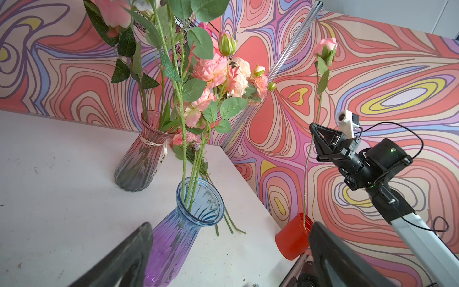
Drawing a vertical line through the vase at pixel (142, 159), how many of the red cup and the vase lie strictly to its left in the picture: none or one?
none

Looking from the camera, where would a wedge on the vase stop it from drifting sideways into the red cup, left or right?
right

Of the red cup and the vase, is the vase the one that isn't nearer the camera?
no

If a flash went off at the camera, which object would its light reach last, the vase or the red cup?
the red cup

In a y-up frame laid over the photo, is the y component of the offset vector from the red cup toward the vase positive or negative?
positive

